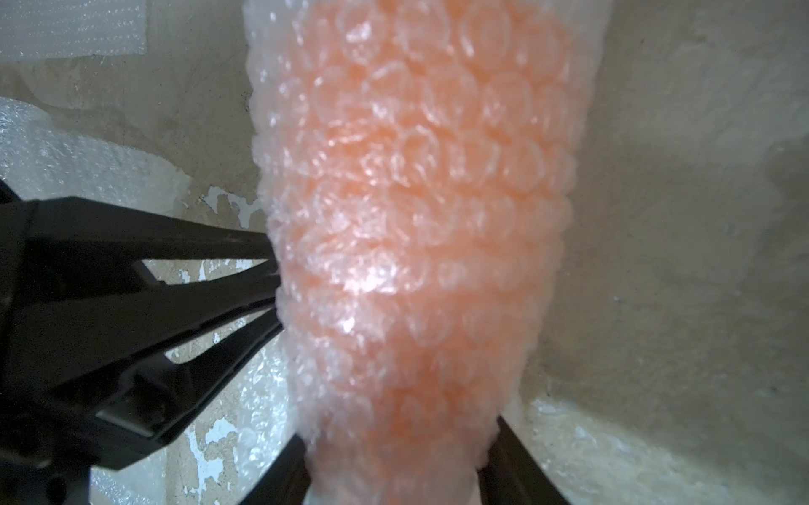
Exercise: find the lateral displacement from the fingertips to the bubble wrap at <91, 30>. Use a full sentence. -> Compared with the fingertips, the bubble wrap at <91, 30> sits off to the side by 27.7 centimeters to the left.
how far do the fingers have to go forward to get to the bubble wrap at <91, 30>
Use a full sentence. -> Along the gripper's pointing direction, the bubble wrap at <91, 30> lies ahead of the fingertips by 23.9 centimeters.
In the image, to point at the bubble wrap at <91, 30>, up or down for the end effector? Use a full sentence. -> In the wrist camera image, pointing straight at the bubble wrap at <91, 30> requires the gripper to move up.
